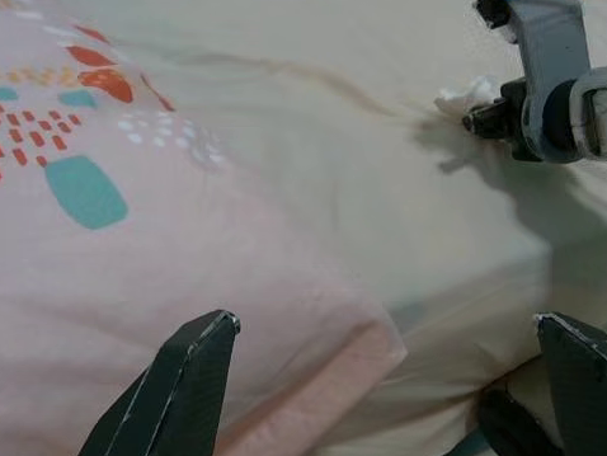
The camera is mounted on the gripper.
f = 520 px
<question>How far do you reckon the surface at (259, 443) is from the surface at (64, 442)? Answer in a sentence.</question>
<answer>The distance of the surface at (259, 443) from the surface at (64, 442) is about 0.107 metres.</answer>
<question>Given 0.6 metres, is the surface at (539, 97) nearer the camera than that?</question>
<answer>yes</answer>
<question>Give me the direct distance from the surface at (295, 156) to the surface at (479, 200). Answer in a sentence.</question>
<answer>The distance of the surface at (295, 156) from the surface at (479, 200) is about 0.149 metres.</answer>
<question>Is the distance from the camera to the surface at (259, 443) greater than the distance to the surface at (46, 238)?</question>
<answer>yes</answer>
